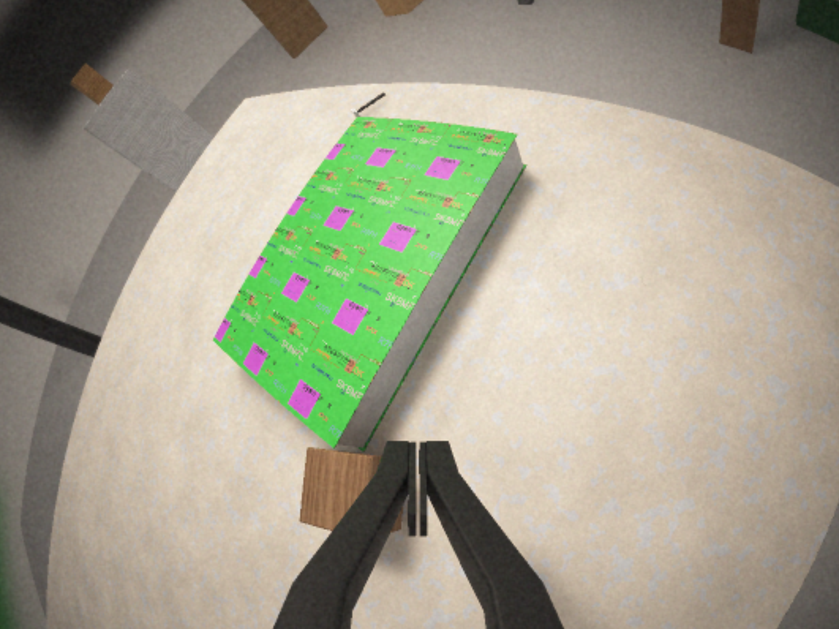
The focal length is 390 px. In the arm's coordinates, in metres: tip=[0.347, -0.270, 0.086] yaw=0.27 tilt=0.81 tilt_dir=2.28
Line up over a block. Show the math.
Block: at (335, 485)
Going straight down, the gripper lands at: (482, 459)
Gap right in the image ≈ -0.066 m
Gap up in the image ≈ -0.015 m
Image right, in the arm's axes = (cos(yaw), sin(yaw)) = (cos(0.27), sin(0.27)) = (0.964, 0.267)
Image up, in the arm's axes = (-sin(yaw), cos(yaw)) = (-0.267, 0.964)
Move = gap right × image right + gap up × image up = -0.066 × (0.964, 0.267) + (-0.015) × (-0.267, 0.964) = (-0.060, -0.032) m
Target = tip + move = (0.347, -0.270) + (-0.060, -0.032) = (0.287, -0.302) m
Distance to move = √((-0.060)² + (-0.032)²) = 0.068 m
Already lined up (within 0.02 m)? 0.068 ≥ 0.02, so no
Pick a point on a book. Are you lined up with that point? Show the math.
Book: at (367, 267)
Going straight down, the gripper lands at: (482, 459)
Gap right in the image ≈ -0.059 m
Gap up in the image ≈ 0.115 m
Image right, in the arm's axes = (cos(yaw), sin(yaw)) = (cos(0.27), sin(0.27)) = (0.964, 0.267)
Image up, in the arm's axes = (-sin(yaw), cos(yaw)) = (-0.267, 0.964)
Move = gap right × image right + gap up × image up = -0.059 × (0.964, 0.267) + 0.115 × (-0.267, 0.964) = (-0.088, 0.095) m
Target = tip + move = (0.347, -0.270) + (-0.088, 0.095) = (0.259, -0.175) m
Distance to move = √((-0.088)² + 0.095²) = 0.129 m
Lined up (within 0.02 m)? 0.129 ≥ 0.02, so no
